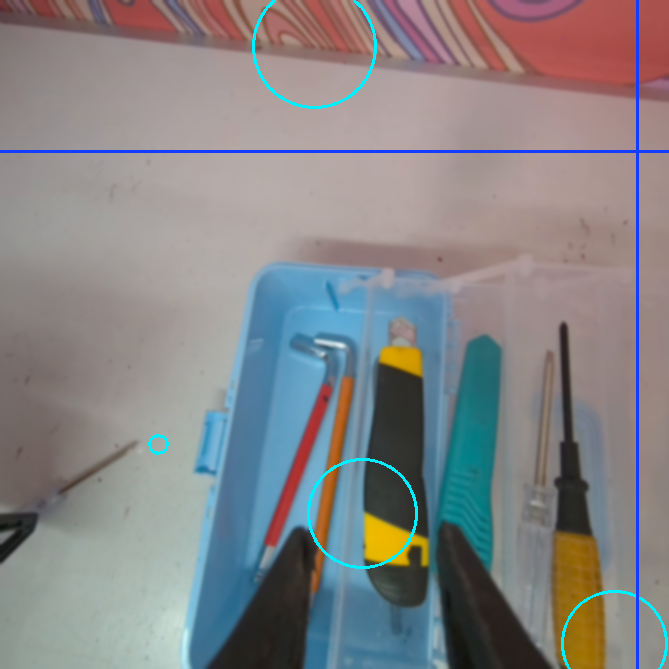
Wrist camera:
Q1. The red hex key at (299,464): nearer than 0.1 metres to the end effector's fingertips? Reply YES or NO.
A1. NO

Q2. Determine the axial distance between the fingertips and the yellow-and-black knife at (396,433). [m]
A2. 0.123

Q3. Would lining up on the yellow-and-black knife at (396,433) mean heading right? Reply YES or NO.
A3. YES

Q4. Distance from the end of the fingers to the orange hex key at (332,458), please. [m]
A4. 0.226

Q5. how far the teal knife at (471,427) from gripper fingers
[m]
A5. 0.158

